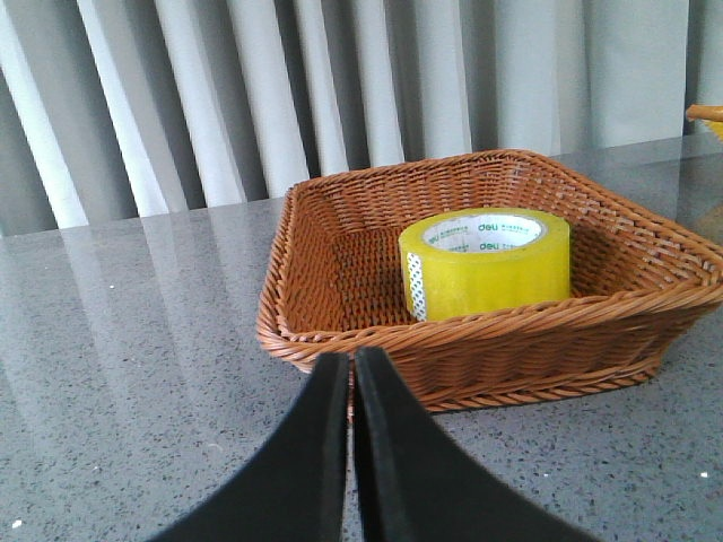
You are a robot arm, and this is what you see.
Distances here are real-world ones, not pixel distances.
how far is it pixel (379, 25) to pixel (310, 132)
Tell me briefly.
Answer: Around 16.6 cm, point to point.
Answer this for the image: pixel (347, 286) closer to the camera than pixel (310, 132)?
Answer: yes
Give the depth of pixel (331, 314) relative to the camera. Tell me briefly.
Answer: Somewhere near 37.8 cm.
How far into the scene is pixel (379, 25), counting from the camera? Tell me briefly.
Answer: 70.4 cm or so.
